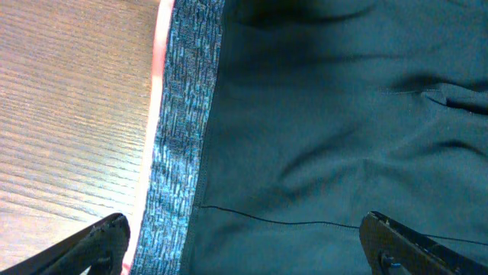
[request] Would the hand remain short of the black fabric at pixel (346, 136) following a 5 cm forward move along its axis?
[reply] Yes
[request] I'm aiming for the black fabric at pixel (346, 136): left or right from here?
[reply] Right
